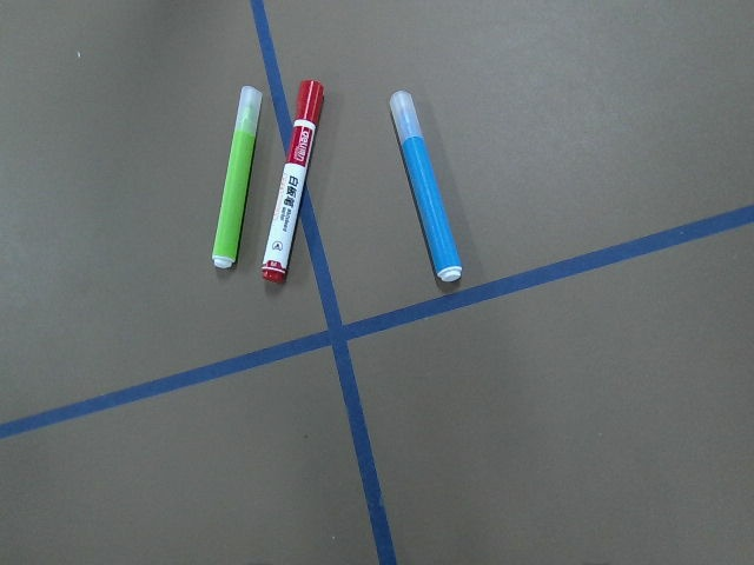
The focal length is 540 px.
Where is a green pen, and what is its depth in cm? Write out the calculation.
Pixel: (244, 134)
Edge pixels: (222, 268), (253, 88)
Apparent size = √((253 - 222)² + (268 - 88)²) = 183 px
Physical size ≈ 13.4 cm
Depth = focal length × physical size / apparent size = 540 × 13.4 / 183 = 39.5 cm
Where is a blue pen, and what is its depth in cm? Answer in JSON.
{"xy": [443, 252], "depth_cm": 33.1}
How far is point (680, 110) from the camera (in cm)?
33.1
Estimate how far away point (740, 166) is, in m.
0.316
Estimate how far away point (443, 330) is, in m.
0.333
